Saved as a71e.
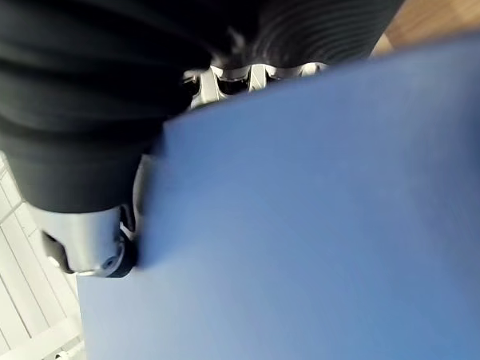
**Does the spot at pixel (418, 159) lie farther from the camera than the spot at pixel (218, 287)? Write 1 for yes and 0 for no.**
0

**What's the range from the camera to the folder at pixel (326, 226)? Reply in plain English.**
Its depth is about 0.093 meters.

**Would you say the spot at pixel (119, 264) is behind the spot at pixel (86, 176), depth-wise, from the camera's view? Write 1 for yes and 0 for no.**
1

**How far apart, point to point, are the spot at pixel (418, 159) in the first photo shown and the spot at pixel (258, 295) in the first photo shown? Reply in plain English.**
It's about 0.077 meters.

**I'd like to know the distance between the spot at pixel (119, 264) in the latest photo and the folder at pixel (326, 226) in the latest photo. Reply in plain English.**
0.087 meters

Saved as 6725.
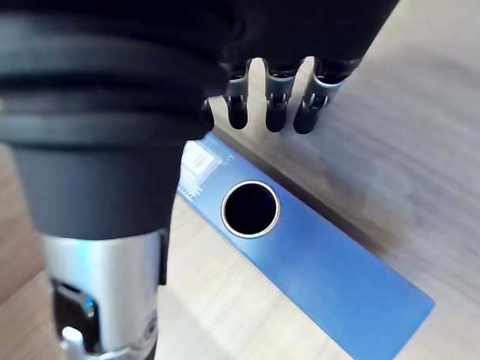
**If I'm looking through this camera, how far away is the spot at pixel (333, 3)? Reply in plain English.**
About 0.069 meters.

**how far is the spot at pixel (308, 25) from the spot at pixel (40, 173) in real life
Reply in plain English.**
Best guess: 0.082 meters.

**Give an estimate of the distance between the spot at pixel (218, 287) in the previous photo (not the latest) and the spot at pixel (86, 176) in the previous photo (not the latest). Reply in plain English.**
Best guess: 0.071 meters.

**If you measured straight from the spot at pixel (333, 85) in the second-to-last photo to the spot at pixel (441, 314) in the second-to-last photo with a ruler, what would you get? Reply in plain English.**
Estimated: 0.082 meters.

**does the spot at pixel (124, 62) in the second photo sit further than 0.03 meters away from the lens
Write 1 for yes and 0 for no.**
1

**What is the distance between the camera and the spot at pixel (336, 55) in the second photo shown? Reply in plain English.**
Its depth is about 0.096 meters.

